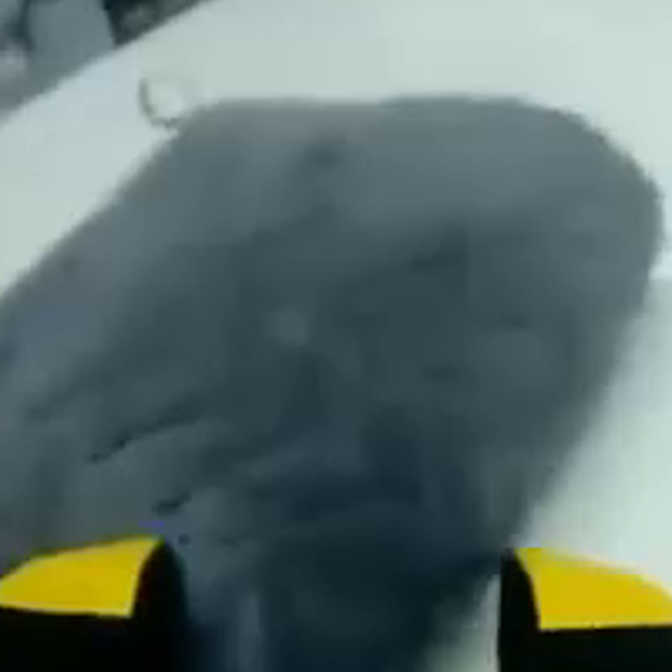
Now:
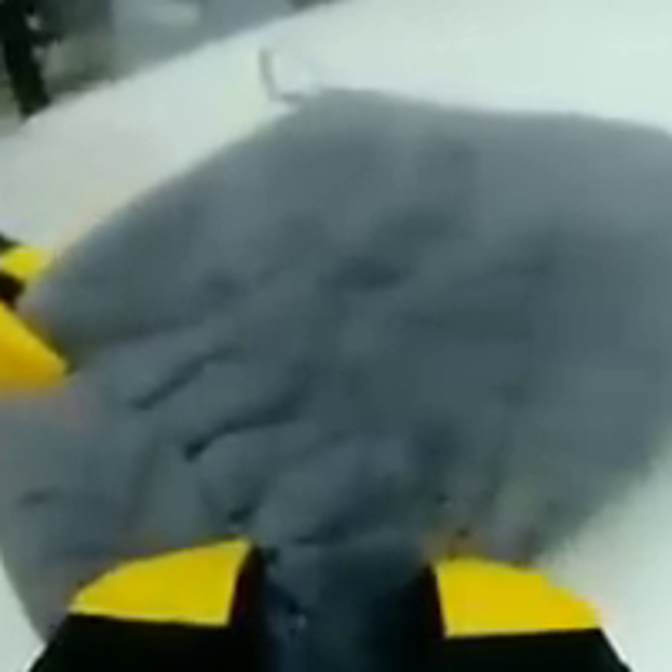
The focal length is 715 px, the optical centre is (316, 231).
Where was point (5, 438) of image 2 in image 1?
moved
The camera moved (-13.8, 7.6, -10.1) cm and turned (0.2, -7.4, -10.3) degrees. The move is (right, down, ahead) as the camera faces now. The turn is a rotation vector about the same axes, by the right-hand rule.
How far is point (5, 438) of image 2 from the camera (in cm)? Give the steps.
Same point in image 1: it moved, so can't triangulate
Depth by eye ≈ 15.9 cm
